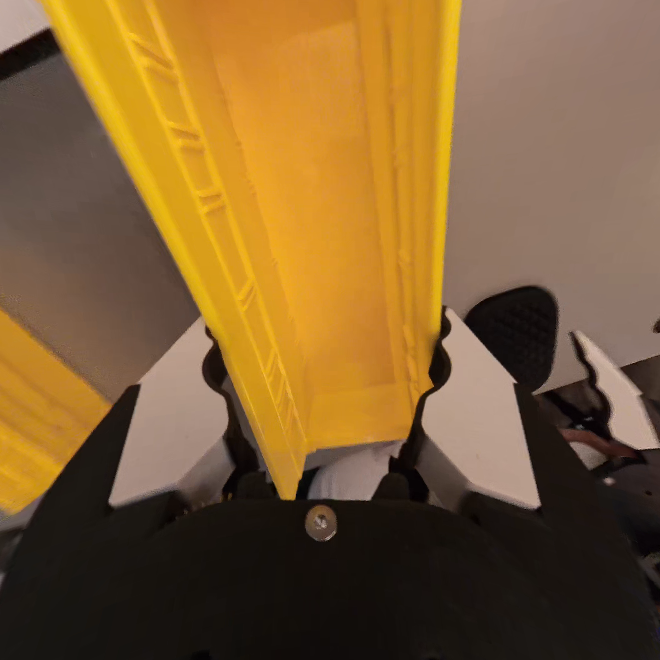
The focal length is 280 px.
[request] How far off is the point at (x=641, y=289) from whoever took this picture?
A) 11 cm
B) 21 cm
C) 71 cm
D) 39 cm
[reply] D
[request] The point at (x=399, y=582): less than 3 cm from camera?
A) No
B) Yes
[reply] A
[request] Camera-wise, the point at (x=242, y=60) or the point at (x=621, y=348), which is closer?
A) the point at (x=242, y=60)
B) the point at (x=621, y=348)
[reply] A
